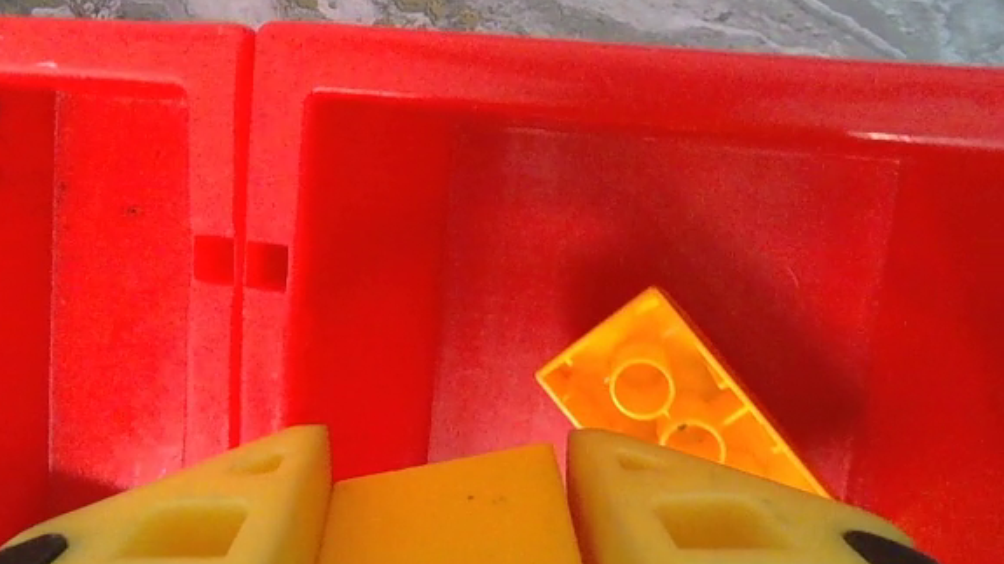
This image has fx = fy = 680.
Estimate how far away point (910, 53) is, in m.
0.143
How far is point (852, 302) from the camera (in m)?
0.148
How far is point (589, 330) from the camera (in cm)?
15.2
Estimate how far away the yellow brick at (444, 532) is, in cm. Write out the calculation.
True span ≈ 2.9 cm
Endpoints: (325, 532), (573, 532)
Span in pixels = 573 − 325 = 248 px
Distance from the camera = focal length × true span ÷ span in pixels = 680 × 2.9 ÷ 248 = 8.0 cm
